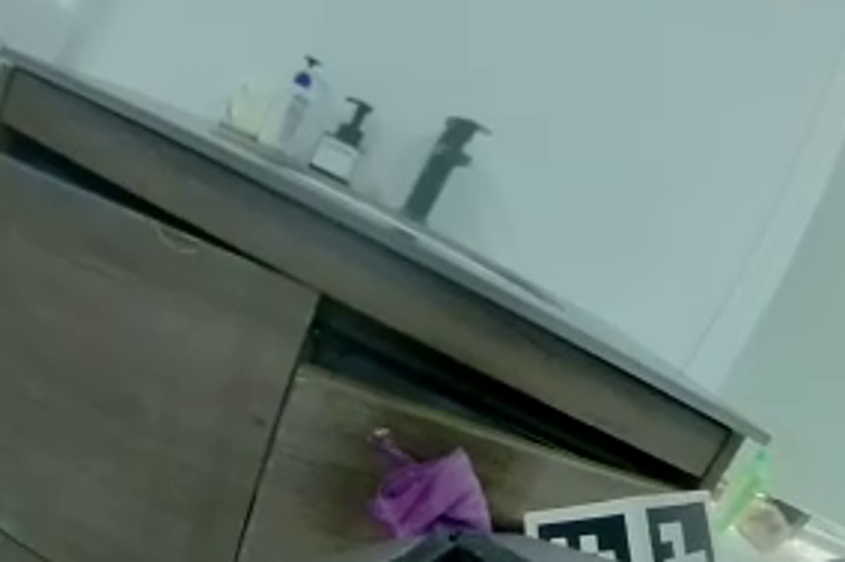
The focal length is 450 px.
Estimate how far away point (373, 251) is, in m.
0.328
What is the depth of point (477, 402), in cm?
37.7
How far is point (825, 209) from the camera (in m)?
0.835
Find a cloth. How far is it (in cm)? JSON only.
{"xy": [432, 495], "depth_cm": 30.9}
